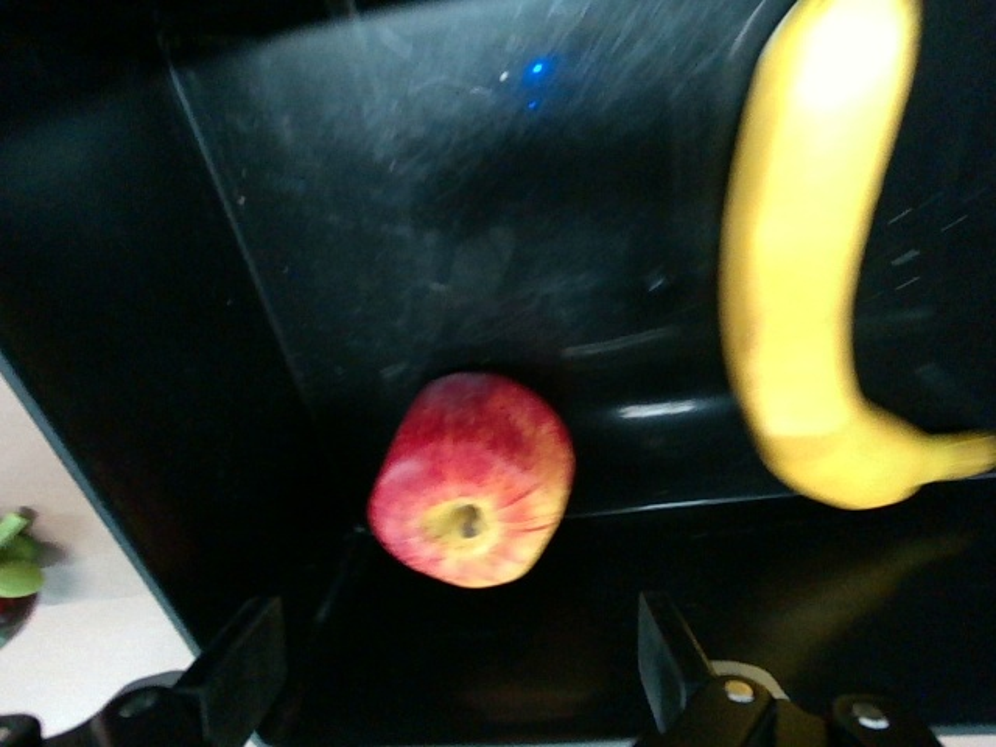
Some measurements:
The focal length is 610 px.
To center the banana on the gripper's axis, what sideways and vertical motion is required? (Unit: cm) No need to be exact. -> right 10cm, up 9cm
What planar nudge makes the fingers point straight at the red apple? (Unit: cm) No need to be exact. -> right 0cm, up 3cm
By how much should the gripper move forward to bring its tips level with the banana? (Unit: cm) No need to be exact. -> 2cm
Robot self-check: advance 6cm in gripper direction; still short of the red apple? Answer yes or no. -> no
